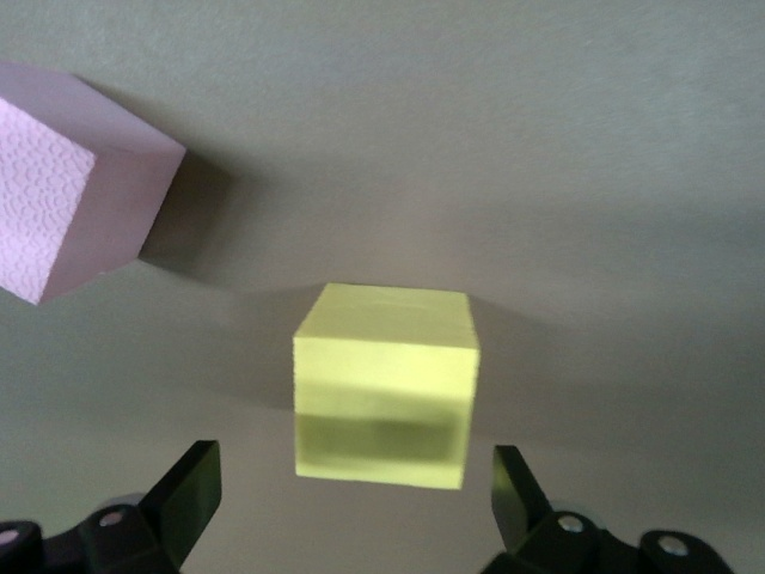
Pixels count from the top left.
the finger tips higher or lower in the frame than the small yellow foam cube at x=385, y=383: lower
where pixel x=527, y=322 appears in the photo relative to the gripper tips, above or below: above
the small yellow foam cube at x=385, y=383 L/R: right
